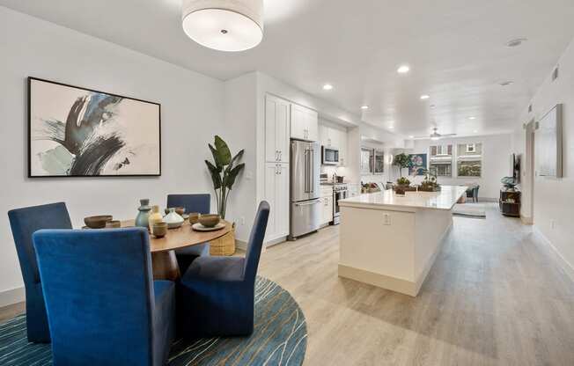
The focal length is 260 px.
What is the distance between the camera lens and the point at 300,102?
187 inches

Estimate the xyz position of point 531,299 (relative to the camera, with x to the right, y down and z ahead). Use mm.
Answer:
(2304, 1100, 2486)

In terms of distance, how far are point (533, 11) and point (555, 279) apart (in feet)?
9.14

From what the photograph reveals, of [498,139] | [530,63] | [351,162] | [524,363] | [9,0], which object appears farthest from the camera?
[498,139]

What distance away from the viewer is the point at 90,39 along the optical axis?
288 centimetres

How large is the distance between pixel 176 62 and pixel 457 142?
11.5 meters

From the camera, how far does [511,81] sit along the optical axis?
4.21 meters

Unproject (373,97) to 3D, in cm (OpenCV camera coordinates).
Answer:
(169, -167, 512)

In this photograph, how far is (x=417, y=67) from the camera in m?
3.65

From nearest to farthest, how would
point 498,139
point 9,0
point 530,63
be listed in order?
point 9,0 → point 530,63 → point 498,139

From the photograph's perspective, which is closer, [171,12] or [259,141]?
[171,12]

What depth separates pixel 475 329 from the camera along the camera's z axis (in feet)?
6.63

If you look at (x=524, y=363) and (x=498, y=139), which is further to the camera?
(x=498, y=139)

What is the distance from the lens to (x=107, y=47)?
301cm

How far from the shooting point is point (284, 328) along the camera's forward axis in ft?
6.72

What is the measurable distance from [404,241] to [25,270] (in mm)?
2993

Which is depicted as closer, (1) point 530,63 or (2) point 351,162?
(1) point 530,63

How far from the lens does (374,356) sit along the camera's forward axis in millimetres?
1739

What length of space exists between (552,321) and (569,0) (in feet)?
8.82

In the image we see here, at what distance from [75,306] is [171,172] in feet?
8.34

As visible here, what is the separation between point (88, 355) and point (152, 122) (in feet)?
9.01

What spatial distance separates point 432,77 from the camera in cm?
404

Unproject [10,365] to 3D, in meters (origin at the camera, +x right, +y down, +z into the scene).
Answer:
(-1.70, 1.12, 1.62)
